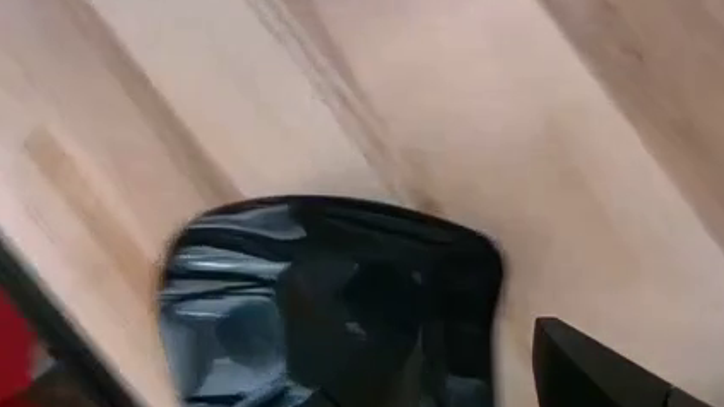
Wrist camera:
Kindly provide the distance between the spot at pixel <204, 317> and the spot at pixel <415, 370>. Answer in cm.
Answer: roughly 8.2 cm
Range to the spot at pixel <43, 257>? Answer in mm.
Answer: About 203 mm from the camera.
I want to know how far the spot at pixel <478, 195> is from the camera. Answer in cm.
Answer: Close to 12.5 cm.
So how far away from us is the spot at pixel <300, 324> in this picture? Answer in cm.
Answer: Estimated at 14.1 cm.
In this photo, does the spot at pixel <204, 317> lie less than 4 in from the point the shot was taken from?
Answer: no
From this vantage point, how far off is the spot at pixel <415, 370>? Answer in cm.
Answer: It's about 8.9 cm away.
